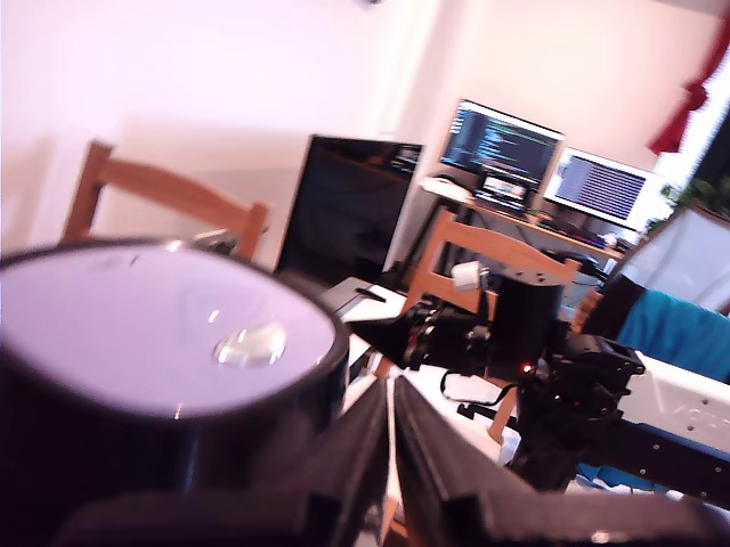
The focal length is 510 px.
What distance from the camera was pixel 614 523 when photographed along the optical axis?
0.171 ft

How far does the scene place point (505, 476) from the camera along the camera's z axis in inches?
3.24

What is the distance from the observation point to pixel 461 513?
6.4cm

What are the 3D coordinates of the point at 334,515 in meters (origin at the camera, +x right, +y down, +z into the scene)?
(-0.005, 0.033, 0.070)

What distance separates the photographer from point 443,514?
7.4 cm

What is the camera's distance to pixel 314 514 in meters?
0.060

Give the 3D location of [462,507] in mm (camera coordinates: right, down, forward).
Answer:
(11, 29, 64)

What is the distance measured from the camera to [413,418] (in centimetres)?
10.5

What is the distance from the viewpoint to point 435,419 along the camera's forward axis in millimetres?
103

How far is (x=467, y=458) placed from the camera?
0.088 metres
